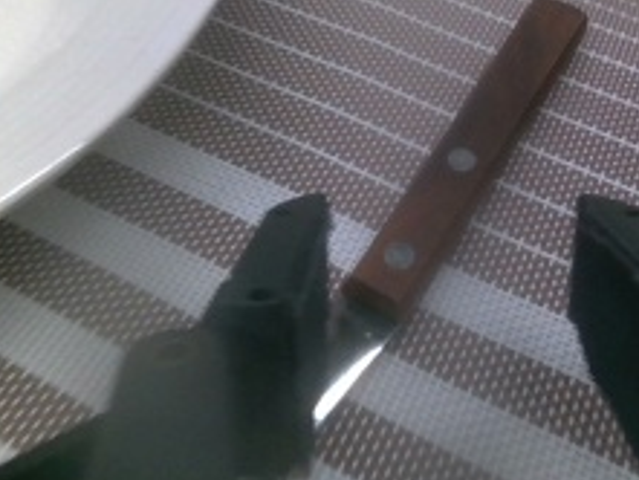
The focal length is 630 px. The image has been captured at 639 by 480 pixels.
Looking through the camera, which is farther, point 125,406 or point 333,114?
point 333,114

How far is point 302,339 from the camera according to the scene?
74 millimetres

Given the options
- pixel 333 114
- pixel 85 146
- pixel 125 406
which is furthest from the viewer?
pixel 333 114

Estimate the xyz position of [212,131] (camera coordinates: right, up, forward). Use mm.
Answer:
(-24, 25, 147)

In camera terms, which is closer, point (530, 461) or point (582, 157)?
point (530, 461)

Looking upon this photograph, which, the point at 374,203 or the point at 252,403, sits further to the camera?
the point at 374,203

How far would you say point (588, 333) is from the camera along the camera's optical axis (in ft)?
0.290

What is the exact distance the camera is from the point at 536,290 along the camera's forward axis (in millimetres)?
123

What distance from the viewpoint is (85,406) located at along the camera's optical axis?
117 millimetres

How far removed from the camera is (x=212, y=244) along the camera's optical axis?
0.132 meters

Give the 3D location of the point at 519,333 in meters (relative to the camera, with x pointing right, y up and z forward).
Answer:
(0.039, -0.018, 0.119)

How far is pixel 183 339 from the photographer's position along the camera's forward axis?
70mm

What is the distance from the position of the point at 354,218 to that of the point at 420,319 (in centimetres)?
2.6

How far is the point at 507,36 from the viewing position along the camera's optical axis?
6.28 inches

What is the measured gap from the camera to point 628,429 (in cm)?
7.7

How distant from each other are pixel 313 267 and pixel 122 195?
70 millimetres

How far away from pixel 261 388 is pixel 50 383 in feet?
0.204

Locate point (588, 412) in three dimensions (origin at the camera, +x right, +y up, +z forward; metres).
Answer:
(0.049, -0.031, 0.111)

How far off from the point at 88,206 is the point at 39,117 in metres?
0.031

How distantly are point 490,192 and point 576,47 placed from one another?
52 mm

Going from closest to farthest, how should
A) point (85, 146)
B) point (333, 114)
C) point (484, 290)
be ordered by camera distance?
point (85, 146), point (484, 290), point (333, 114)

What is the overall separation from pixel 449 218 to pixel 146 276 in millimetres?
61

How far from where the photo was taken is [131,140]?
0.146 meters
